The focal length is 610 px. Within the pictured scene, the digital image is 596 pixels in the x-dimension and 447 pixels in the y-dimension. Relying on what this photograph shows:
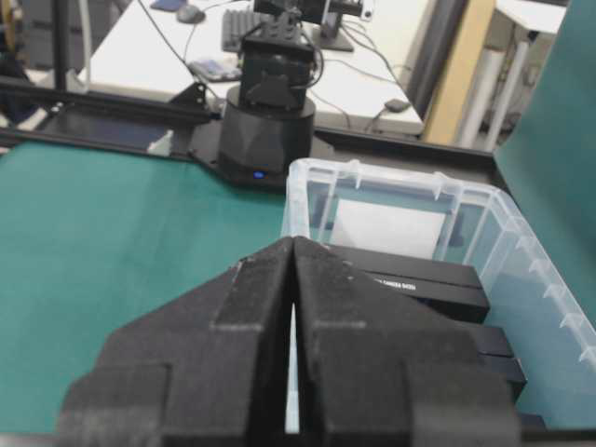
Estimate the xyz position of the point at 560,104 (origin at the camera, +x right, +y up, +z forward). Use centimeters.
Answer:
(25.8, 12.4, 58.3)

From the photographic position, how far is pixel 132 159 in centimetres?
67.8

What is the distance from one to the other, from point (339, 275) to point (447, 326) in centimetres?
3.0

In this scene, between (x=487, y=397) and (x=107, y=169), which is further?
(x=107, y=169)

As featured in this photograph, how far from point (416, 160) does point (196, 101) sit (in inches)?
11.58

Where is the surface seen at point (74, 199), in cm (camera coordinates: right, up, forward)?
(-21.4, 3.3, 59.1)

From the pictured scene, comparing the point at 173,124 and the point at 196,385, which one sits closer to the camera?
the point at 196,385

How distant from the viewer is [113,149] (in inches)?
26.75

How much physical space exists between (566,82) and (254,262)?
54.0 centimetres

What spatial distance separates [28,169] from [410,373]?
2.041ft

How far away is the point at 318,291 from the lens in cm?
11.3

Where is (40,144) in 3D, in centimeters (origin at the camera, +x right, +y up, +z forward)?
(-28.1, 9.8, 67.1)

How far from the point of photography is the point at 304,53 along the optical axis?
538 millimetres

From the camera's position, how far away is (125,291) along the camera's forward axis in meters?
0.484

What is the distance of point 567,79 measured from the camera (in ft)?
1.883

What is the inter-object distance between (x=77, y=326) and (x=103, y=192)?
0.669ft

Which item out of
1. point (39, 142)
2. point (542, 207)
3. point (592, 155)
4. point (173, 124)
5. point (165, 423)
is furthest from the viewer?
point (173, 124)

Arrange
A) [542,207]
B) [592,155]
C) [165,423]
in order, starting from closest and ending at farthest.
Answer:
[165,423], [592,155], [542,207]

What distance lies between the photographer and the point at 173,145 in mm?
704

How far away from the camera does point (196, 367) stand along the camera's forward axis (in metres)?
0.084

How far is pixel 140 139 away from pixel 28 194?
0.161 metres

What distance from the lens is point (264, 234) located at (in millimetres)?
586

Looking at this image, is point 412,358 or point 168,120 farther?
point 168,120
